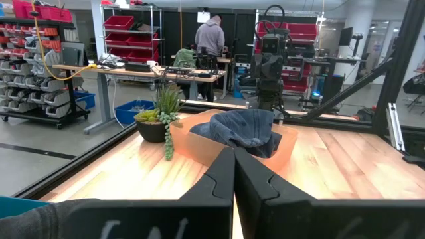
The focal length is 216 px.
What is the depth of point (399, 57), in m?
0.607
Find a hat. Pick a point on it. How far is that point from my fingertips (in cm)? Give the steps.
Where the fingertips would meet: pixel (234, 158), depth: about 11.0 cm
Hat: pixel (249, 129), depth: about 48.9 cm
Ahead = object depth - fingertip depth = 48.9 - 11.0 = 37.9 cm
Right of the fingertips: about 6.9 cm
Down from the fingertips: about 0.0 cm
Total distance = sqrt(ahead^2 + right^2 + down^2) = sqrt(37.9^2 + 6.9^2 + 0.0^2) = 38.5 cm
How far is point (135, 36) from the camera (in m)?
4.755
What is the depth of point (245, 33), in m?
4.543
